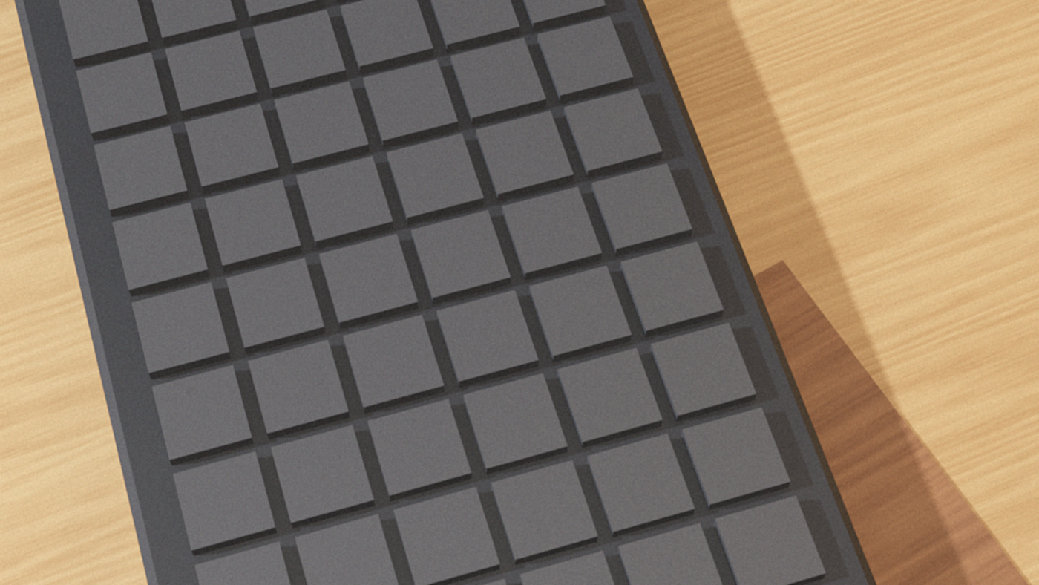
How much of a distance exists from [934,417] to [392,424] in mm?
109

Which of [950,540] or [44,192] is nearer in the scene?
[950,540]

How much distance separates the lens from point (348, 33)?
0.445m

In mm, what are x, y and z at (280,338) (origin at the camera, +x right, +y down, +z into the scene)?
(-47, 9, 410)

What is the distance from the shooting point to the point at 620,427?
1.317ft

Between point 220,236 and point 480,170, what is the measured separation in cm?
5.5

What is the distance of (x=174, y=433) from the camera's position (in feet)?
1.315

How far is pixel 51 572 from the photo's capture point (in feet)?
1.334

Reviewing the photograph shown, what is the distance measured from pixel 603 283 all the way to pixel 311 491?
0.071m

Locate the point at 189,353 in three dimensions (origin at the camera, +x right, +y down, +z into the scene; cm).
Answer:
(-6.4, 1.2, 40.9)

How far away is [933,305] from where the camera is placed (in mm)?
433

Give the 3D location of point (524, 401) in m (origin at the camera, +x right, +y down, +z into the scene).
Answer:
(0.001, 0.021, 0.404)

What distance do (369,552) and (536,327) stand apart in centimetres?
5.8

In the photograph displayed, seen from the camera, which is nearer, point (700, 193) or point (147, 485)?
point (147, 485)

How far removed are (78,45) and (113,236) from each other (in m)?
0.046

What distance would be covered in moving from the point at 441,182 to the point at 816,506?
0.328 feet

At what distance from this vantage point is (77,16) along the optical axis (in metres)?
0.446

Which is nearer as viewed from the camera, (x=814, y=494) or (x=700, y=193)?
(x=814, y=494)

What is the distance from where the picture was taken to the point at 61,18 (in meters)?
0.449

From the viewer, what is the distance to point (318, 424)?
0.404 meters

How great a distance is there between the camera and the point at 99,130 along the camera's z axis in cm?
43.3
